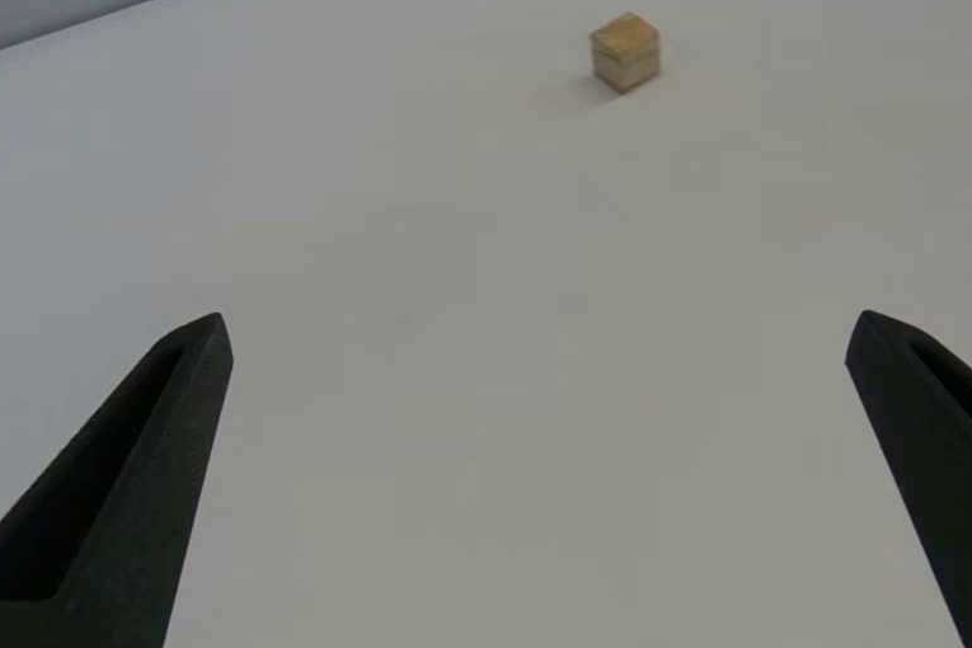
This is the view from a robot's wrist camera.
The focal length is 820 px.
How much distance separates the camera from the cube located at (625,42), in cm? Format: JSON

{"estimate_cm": 40.3}

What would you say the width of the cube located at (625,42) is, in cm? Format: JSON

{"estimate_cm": 3.5}

